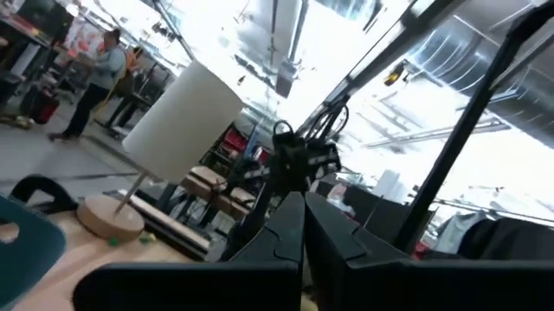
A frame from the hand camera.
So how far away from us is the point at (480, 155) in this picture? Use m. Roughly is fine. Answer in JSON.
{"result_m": 3.65}
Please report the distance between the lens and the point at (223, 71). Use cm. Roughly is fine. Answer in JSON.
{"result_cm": 525}
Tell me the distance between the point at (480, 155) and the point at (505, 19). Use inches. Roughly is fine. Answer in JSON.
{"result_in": 87}
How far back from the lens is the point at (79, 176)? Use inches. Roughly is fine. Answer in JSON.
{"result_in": 122}
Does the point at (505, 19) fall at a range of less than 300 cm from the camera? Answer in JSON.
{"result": true}
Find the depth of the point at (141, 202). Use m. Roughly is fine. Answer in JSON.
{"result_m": 0.88}
